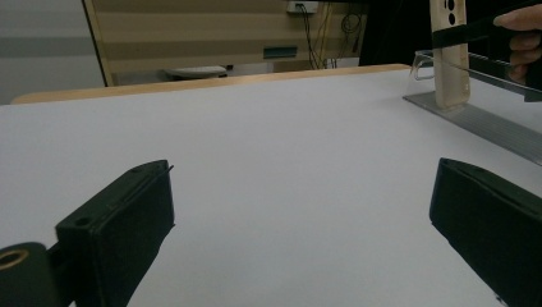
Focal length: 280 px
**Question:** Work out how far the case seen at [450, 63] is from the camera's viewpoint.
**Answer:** approx. 38.6 cm

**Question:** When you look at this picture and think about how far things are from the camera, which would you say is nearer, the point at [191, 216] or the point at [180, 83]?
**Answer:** the point at [191, 216]

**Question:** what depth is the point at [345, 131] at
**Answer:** approx. 34.5 cm

